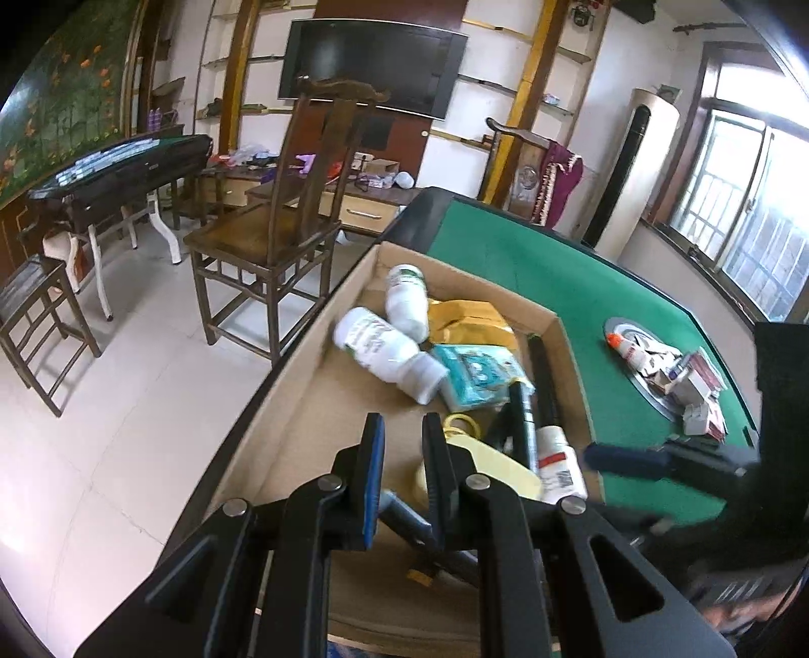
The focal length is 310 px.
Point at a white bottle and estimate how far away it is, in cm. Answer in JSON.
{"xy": [377, 345], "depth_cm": 20.6}
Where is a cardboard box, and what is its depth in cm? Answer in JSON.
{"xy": [313, 412], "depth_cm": 19.4}
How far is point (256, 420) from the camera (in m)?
0.140
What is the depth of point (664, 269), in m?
1.395
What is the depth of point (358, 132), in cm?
83.7
